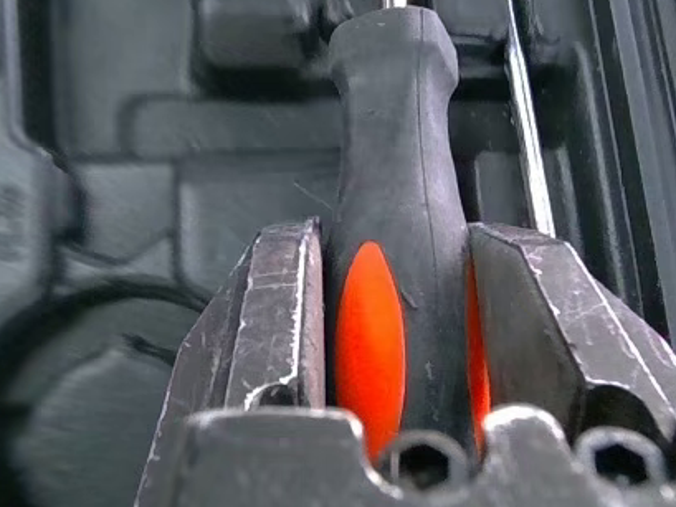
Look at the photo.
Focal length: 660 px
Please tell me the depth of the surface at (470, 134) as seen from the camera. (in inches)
5.2in, roughly.
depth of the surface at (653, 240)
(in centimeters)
About 11.5cm.
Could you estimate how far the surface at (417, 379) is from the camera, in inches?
That's 3.5in.
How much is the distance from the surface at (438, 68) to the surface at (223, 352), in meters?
It's about 0.062m.
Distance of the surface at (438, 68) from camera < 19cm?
yes
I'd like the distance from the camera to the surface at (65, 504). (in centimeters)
Somewhere near 11.1cm.
